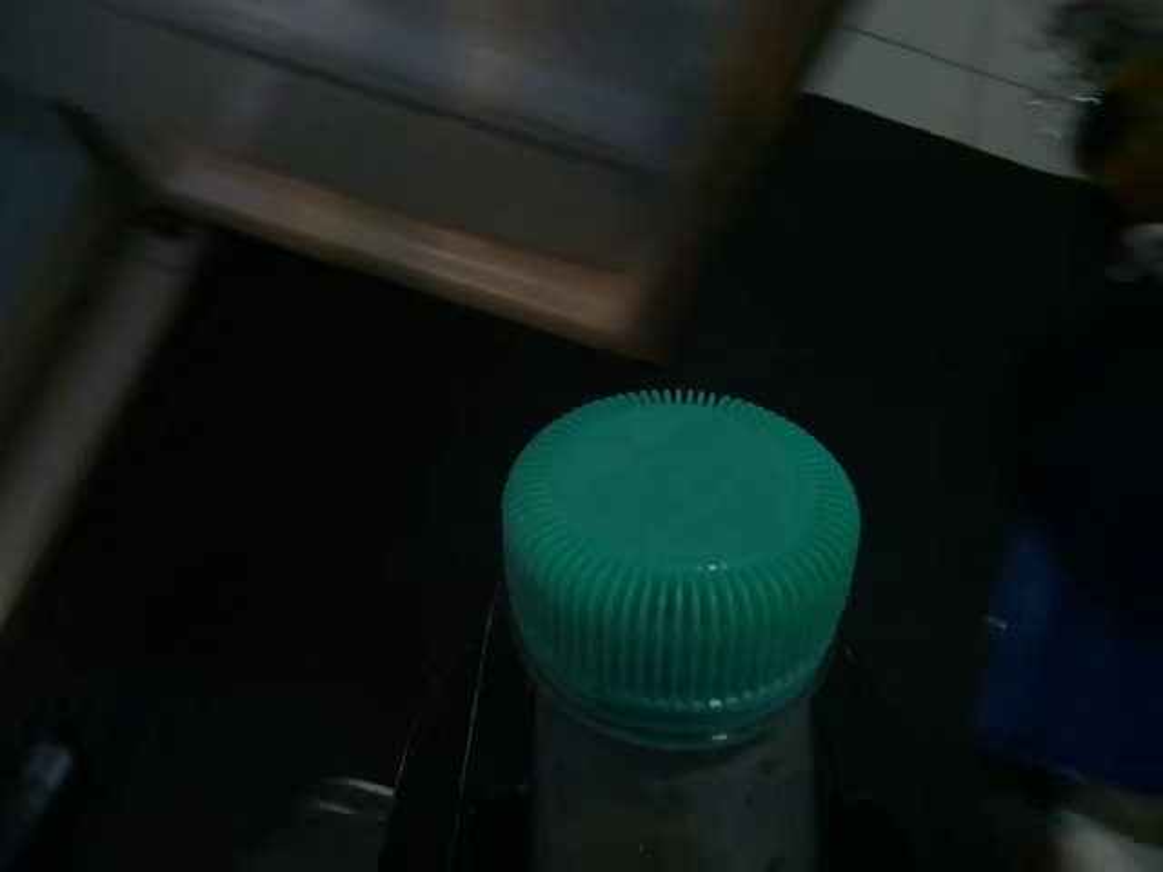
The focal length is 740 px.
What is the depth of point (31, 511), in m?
0.515
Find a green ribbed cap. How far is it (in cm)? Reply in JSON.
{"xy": [684, 525], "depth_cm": 6.5}
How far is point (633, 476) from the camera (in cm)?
7.0
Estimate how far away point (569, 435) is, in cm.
7.7
